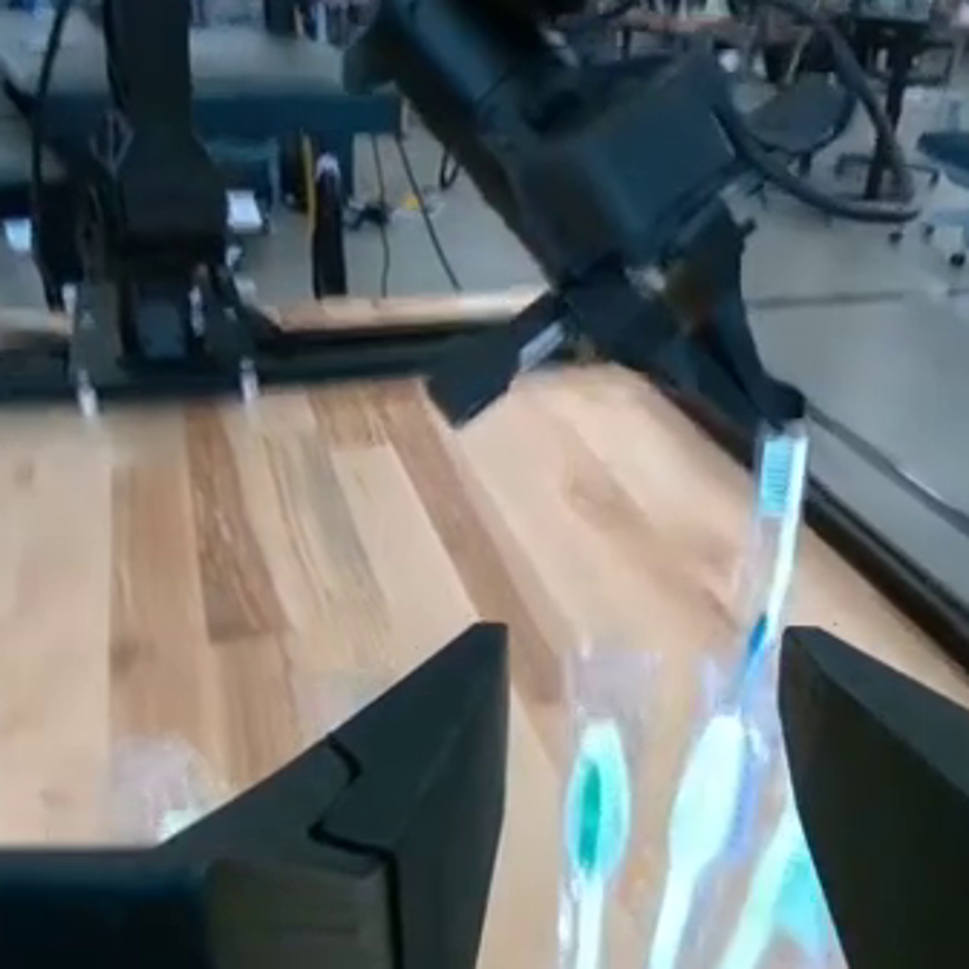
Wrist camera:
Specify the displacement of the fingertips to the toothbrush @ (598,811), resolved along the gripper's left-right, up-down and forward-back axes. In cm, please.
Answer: left 0.2, down 7.3, forward 6.4
